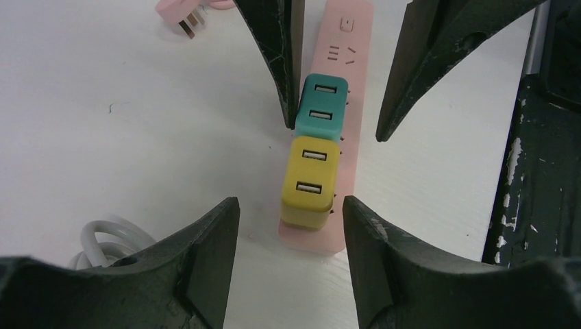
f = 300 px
[request] Trimming a strip off just one side edge, which side, right or left, would you crop to cut out the pink three-pin plug near <180, 15> but keep the yellow plug near <310, 180>?
[reply] Left.
[request] Which half of a mirrored copy of this photo contains the pink three-pin plug near <180, 15>, left or right?
[reply] Right.
[request] With y growing downward, would a filter keeping objects whose y is greater than the y of the yellow plug near <310, 180> keep the teal plug near <320, 105>?
[reply] No.
